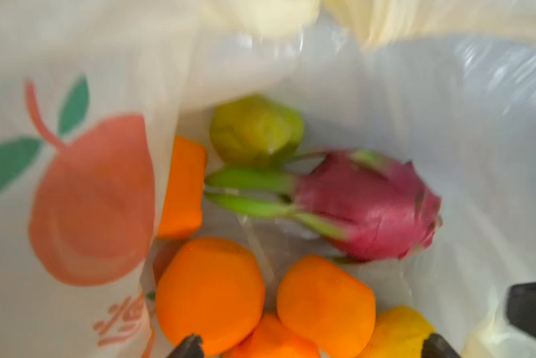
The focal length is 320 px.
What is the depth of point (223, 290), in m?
0.215
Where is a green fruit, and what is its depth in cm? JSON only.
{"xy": [256, 129], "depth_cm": 23.8}
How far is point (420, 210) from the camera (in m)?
0.241
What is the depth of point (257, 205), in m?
0.234
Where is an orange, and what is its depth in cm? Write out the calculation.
Location: (326, 306)
Edge pixels: (284, 277), (370, 336)
Span in the image = sqrt((370 - 284)^2 + (336 - 277)^2) = 104 px
Real span ≈ 7.5 cm
Depth = focal length * real span / span in the image = 320 * 7.5 / 104 = 23.1 cm
